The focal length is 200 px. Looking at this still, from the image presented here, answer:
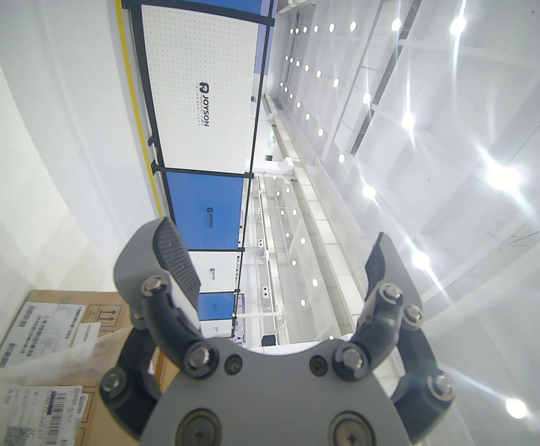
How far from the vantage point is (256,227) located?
7981 mm

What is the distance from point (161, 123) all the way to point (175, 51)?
66.3cm

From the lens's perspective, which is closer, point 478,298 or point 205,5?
point 205,5

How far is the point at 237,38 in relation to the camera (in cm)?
165.7

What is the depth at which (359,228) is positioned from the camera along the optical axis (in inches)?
226.16

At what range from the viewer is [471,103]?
10.584 ft

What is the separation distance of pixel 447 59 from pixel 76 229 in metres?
5.68

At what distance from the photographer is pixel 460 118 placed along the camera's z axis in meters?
3.42

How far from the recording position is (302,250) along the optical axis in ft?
23.42

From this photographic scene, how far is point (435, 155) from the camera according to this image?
12.785 ft

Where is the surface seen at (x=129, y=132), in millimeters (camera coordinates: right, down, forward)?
(-1305, -794, 1725)

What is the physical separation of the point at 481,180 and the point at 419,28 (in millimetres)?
3473

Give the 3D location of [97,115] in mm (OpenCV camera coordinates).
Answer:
(-1218, -725, 1291)

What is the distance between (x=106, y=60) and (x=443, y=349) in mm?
6294

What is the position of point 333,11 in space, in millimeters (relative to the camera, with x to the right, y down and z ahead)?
(1810, -6783, 6023)

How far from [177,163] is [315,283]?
17.809ft

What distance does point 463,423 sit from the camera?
3.13 m

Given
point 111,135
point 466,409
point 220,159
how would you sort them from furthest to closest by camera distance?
1. point 466,409
2. point 220,159
3. point 111,135

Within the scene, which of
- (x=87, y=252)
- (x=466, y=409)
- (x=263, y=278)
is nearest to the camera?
(x=87, y=252)

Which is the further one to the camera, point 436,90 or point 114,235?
point 436,90

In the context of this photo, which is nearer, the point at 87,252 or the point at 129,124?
the point at 87,252

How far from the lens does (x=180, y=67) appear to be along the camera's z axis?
1733mm

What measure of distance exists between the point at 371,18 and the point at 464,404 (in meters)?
8.85
